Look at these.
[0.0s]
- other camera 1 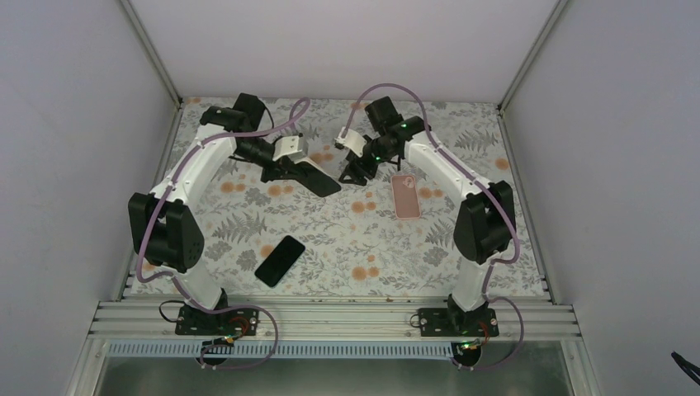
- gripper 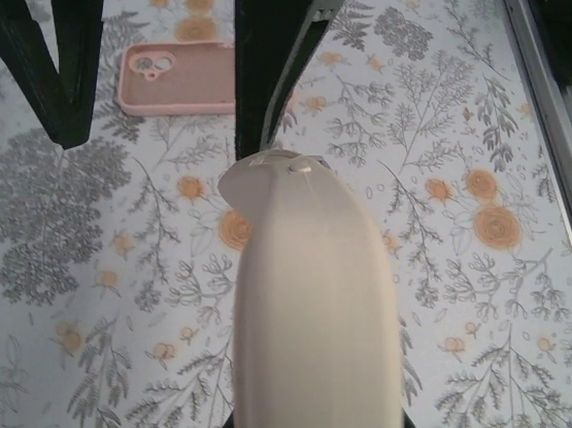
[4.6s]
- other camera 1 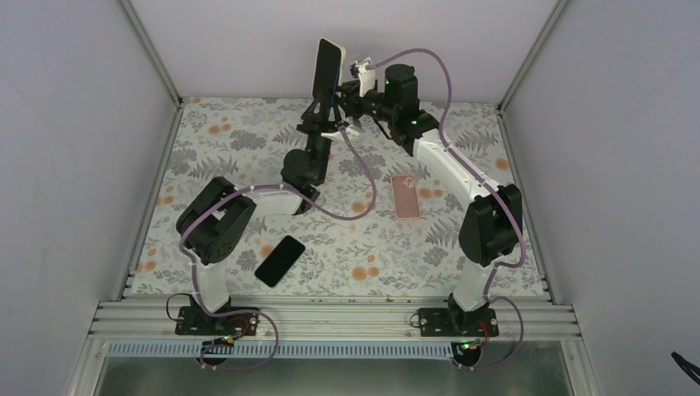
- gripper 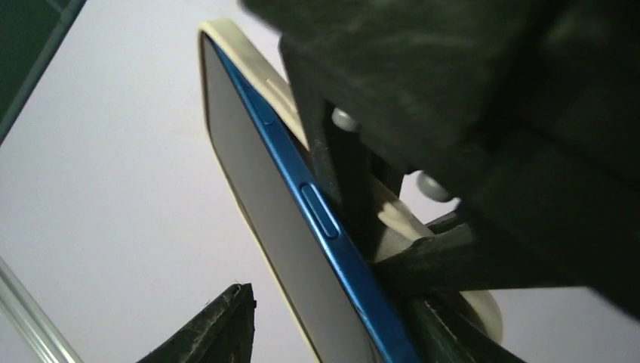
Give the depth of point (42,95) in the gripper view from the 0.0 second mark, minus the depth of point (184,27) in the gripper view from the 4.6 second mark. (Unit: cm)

-29.3 centimeters

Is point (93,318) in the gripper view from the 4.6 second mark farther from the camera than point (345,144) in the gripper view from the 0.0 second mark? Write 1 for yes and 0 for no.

1

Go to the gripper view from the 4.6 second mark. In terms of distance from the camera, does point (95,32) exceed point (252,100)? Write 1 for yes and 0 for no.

1

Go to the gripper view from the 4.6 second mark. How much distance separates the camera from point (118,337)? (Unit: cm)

50.6 centimeters

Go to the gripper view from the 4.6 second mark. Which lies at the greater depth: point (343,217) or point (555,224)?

Point (343,217)

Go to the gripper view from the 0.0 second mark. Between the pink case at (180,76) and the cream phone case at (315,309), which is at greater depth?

The pink case

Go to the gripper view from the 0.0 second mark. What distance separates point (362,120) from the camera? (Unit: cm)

39.7 centimeters

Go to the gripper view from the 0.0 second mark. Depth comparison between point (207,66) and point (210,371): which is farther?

Point (207,66)

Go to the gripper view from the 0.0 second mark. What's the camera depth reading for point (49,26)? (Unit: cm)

43.7 centimeters

